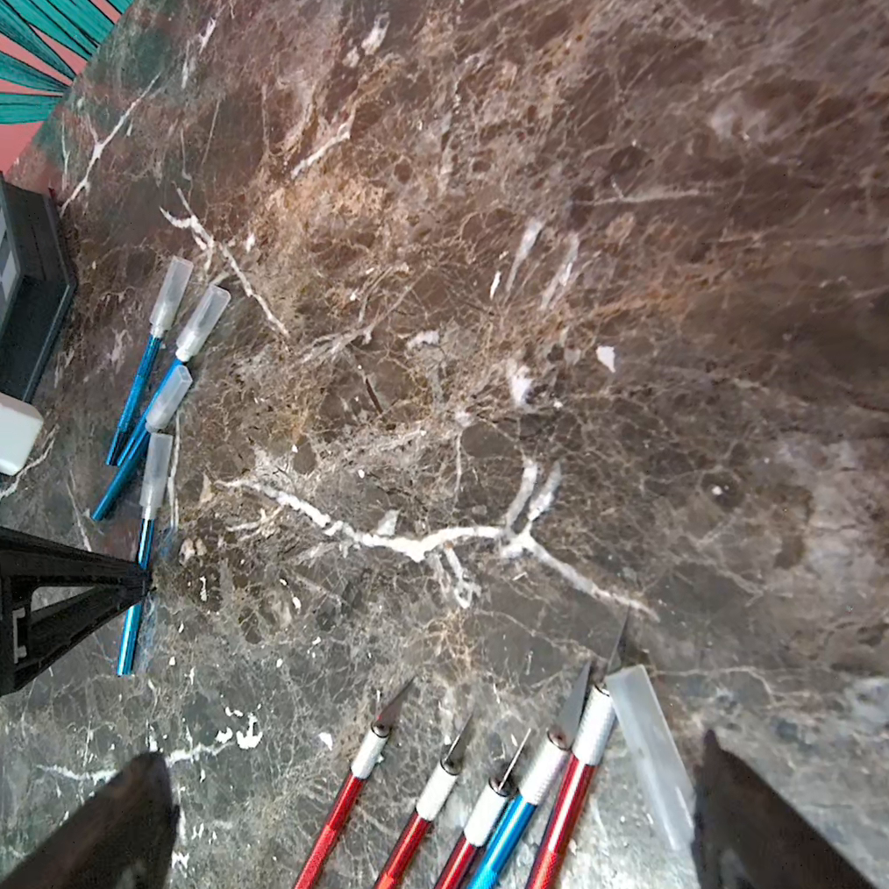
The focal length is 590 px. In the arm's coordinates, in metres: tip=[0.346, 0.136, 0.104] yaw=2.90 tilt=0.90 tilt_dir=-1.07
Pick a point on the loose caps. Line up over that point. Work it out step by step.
Loose caps: pixel (651, 750)
Spot straight below the gripper: (632, 686)
Gap right in the picture ~ 0.005 m
Gap up in the picture ~ -0.014 m
Picture right, in the arm's axes = (cos(yaw), sin(yaw)) = (cos(2.90), sin(2.90)) = (-0.971, 0.239)
Picture up, in the arm's axes = (-sin(yaw), cos(yaw)) = (-0.239, -0.971)
Move = gap right * picture right + gap up * picture up = 0.005 * (-0.971, 0.239) + (-0.014) * (-0.239, -0.971) = (-0.002, 0.015) m
Goal = tip + move = (0.346, 0.136) + (-0.002, 0.015) = (0.344, 0.151) m
Distance to move = sqrt((-0.002)**2 + 0.015**2) = 0.015 m
Lined up already (within 0.02 m)? 0.015 < 0.02, so yes
